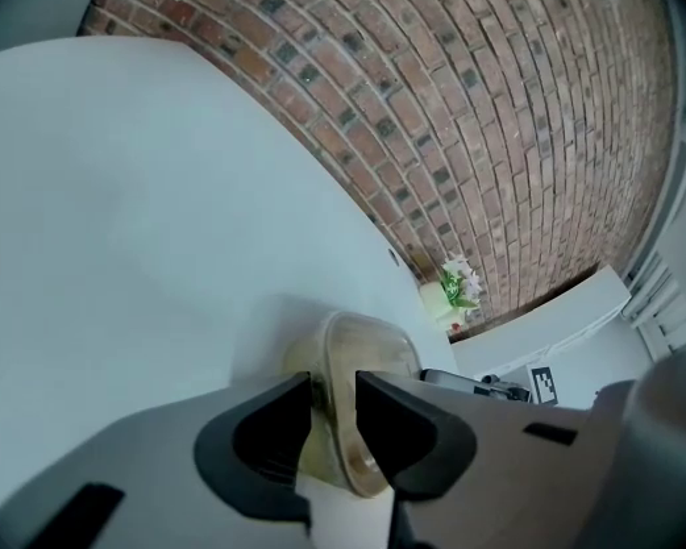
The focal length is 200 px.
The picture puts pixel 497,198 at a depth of 20.3 in.
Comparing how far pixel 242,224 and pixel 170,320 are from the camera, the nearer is pixel 170,320.
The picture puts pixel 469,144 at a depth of 16.0 in.
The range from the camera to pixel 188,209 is 4.8 in.
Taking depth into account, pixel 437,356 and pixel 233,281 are 22.4 in apart.
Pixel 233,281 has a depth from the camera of 5.2 in.
